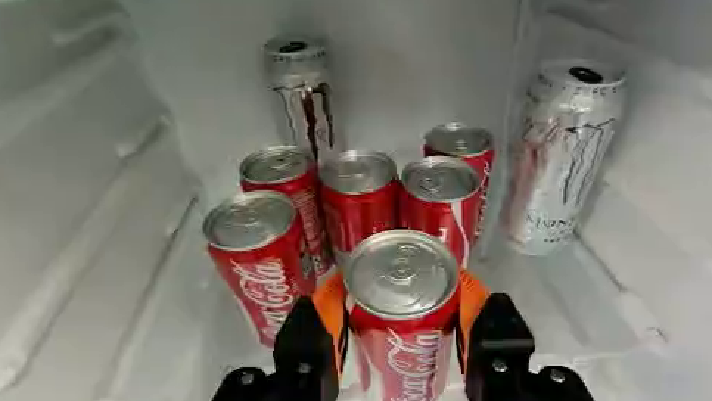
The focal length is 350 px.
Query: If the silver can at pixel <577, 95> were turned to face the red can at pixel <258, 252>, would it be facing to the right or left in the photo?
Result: Left.
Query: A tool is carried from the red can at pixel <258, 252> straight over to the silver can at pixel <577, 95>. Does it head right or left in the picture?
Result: Right.
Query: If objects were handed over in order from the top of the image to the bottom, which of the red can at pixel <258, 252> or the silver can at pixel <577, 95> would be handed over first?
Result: The silver can.
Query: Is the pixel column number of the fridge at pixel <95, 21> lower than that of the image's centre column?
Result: Yes.
